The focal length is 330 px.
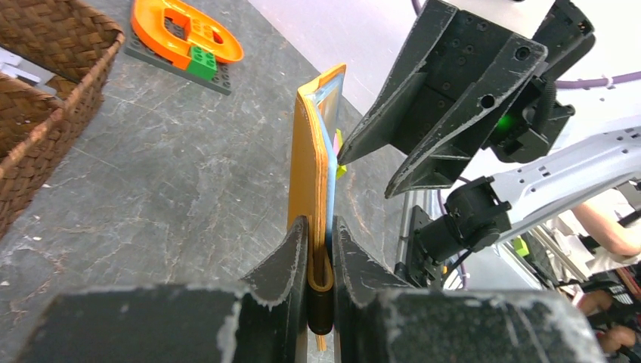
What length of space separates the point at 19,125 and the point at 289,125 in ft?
1.11

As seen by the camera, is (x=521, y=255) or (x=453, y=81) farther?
(x=521, y=255)

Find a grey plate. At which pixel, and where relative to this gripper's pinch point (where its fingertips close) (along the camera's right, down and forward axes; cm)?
(144, 53), offset (-20.4, -16.5, 21.8)

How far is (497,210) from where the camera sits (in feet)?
1.46

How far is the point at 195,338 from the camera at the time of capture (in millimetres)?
30

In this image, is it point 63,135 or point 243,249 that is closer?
point 63,135

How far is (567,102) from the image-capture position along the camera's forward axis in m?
0.32

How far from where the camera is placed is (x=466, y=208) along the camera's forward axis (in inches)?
18.57

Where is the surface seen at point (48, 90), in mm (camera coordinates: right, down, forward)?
(-225, -75, 262)

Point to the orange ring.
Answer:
(151, 26)

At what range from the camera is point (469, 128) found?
206mm

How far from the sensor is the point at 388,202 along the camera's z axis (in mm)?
574

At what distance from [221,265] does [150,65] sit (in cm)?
25.1

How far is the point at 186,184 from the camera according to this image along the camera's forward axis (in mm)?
311

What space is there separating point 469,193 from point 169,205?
397 mm

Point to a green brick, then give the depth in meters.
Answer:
(200,68), 0.398 meters

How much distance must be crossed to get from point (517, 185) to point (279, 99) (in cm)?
37.5

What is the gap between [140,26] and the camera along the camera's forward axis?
0.36 meters

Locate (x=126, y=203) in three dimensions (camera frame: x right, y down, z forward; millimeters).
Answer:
(-161, 17, 262)

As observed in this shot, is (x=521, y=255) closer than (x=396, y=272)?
No
